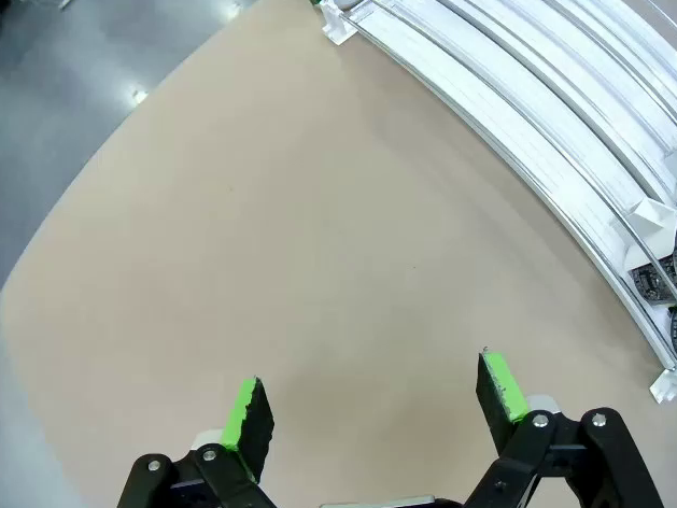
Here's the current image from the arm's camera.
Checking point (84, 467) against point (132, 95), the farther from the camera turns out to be point (132, 95).
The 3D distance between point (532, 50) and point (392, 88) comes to 0.114m.
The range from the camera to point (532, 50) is 0.238m.
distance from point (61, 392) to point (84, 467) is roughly 0.077m
